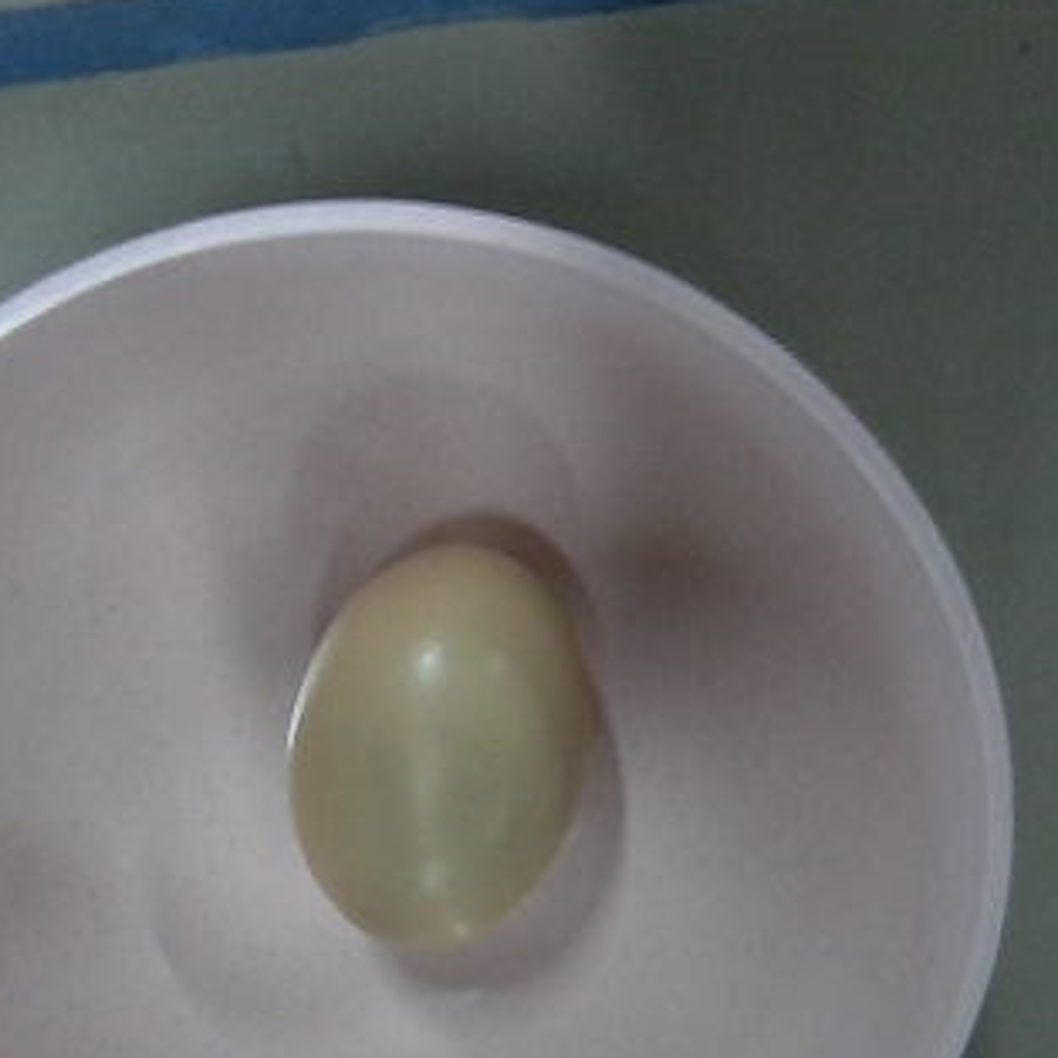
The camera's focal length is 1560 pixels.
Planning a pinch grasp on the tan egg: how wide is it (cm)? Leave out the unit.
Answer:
4.0
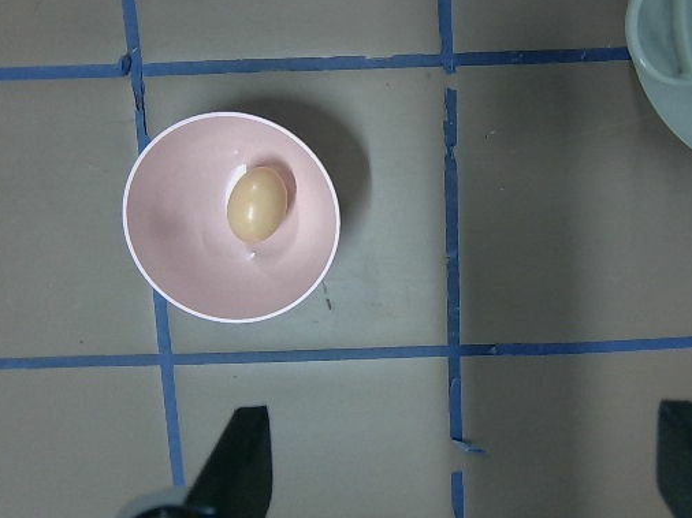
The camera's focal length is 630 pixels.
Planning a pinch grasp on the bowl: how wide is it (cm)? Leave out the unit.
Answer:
14.5
